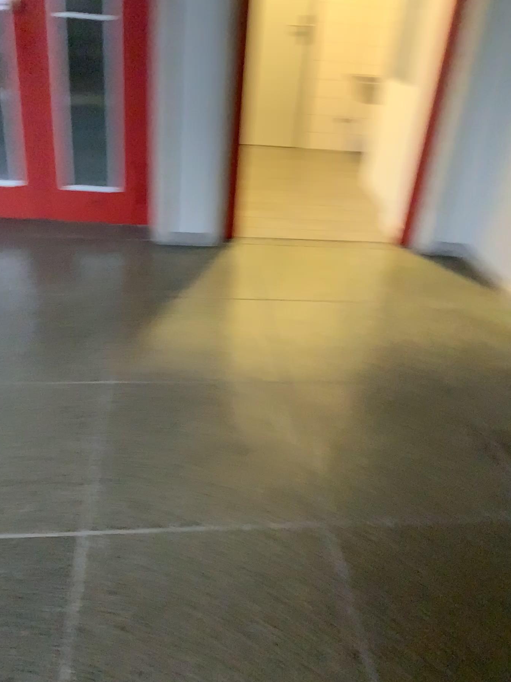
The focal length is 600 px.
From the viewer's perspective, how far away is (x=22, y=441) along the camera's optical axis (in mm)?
1904

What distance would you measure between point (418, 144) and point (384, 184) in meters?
0.72

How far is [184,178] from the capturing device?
3.20 meters

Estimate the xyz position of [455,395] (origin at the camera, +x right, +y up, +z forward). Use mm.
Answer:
(775, -211, 2346)

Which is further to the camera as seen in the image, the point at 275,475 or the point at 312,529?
the point at 275,475

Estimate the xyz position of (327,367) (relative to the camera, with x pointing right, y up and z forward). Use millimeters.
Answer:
(289, -105, 2444)

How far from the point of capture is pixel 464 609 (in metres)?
1.53

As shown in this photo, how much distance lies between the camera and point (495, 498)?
1.88m

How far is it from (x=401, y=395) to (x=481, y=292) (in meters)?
1.21

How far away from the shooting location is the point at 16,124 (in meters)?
3.19

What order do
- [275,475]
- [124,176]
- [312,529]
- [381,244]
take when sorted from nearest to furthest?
[312,529]
[275,475]
[124,176]
[381,244]

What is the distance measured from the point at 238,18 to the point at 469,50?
1.20 meters

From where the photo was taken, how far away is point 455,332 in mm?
2802

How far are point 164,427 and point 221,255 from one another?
1.49 m

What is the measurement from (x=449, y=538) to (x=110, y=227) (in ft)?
8.38

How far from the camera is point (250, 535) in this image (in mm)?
1671

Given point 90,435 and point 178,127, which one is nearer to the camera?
point 90,435

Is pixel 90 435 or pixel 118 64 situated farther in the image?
pixel 118 64

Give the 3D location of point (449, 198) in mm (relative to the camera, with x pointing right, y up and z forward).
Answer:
(1117, 818, 3450)

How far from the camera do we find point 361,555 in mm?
1654

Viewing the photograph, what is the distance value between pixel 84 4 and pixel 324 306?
6.31 feet

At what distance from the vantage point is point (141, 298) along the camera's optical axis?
2.79 meters

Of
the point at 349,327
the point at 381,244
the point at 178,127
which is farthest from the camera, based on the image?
the point at 381,244
